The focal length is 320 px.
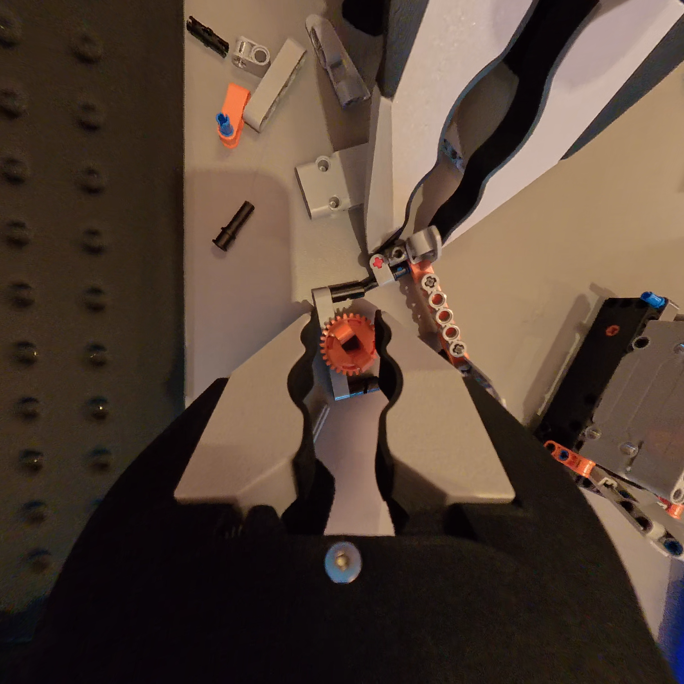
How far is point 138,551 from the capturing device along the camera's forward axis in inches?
2.13

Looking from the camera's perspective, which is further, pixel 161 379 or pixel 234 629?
pixel 161 379

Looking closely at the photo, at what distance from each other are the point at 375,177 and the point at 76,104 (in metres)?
0.108

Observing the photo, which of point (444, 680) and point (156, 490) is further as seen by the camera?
point (156, 490)

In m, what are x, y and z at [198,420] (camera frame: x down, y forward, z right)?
(0.020, 0.079, -0.036)

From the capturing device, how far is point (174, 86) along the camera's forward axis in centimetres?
12.8

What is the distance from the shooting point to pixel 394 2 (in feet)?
0.244

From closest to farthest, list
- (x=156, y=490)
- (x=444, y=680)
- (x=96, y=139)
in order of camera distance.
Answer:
(x=444, y=680), (x=156, y=490), (x=96, y=139)

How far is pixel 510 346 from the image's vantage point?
6.95 inches

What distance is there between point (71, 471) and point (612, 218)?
29.3 cm

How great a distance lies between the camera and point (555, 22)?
8.8 centimetres

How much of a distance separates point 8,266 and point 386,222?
14.0 centimetres

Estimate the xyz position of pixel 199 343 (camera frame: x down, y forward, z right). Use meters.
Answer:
(0.001, 0.149, -0.066)

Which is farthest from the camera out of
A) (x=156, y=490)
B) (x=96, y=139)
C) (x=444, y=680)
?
(x=96, y=139)

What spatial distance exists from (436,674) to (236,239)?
0.151m

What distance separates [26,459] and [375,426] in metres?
0.148

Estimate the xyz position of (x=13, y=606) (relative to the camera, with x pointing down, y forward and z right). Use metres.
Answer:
(0.108, 0.131, -0.134)

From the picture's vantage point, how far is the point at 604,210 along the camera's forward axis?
0.175 meters

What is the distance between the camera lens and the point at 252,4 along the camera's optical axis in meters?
0.135

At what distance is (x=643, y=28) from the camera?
0.083 metres

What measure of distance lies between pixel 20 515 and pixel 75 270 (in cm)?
10.0

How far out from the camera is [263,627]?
43 mm
